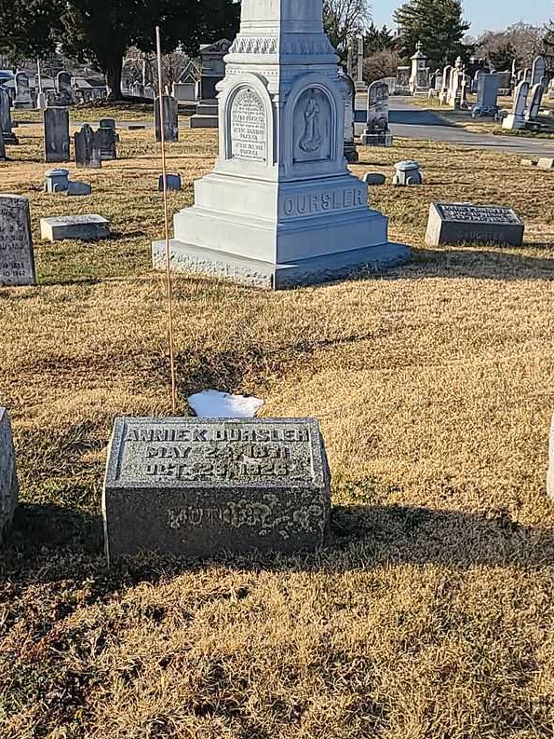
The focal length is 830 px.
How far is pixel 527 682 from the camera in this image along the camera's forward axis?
3.04m

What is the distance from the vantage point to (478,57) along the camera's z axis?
185 ft

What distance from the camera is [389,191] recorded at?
14.4 meters

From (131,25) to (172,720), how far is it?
30962mm

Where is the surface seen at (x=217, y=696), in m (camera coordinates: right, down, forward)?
(-0.22, 1.20, 2.98)

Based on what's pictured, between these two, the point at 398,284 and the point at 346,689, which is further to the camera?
the point at 398,284

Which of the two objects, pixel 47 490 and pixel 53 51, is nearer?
pixel 47 490

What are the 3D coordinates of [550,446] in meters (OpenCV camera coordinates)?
(1.44, 0.41, 4.39)

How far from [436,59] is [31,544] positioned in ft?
178

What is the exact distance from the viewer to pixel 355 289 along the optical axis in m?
8.54

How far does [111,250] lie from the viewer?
34.0 ft

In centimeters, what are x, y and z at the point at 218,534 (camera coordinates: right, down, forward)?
(-27, 76, 377)

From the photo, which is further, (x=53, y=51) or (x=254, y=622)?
(x=53, y=51)

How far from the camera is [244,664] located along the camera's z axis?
3130mm

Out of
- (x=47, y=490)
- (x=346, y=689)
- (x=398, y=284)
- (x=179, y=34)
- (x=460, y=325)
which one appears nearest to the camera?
(x=346, y=689)

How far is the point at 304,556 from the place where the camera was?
381 cm

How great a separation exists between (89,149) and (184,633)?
1528cm

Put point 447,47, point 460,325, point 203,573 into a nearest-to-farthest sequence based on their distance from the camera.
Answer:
point 203,573 → point 460,325 → point 447,47

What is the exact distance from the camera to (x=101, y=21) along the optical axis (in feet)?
98.1

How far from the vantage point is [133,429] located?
13.2ft

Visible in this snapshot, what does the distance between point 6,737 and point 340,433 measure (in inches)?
111

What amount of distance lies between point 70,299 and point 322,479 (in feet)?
17.2

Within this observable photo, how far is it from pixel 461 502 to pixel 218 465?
4.47 feet
